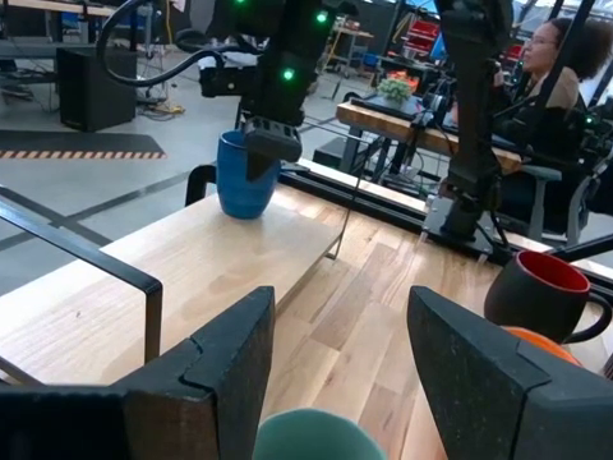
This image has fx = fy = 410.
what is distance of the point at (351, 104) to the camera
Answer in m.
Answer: 1.958 meters
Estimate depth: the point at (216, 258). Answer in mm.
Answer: 471 millimeters
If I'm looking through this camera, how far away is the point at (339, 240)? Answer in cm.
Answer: 63.3 centimeters
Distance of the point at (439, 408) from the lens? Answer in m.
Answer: 0.087 meters
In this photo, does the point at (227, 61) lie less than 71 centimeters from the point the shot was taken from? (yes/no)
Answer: yes
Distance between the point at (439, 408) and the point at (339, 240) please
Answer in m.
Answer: 0.547 meters
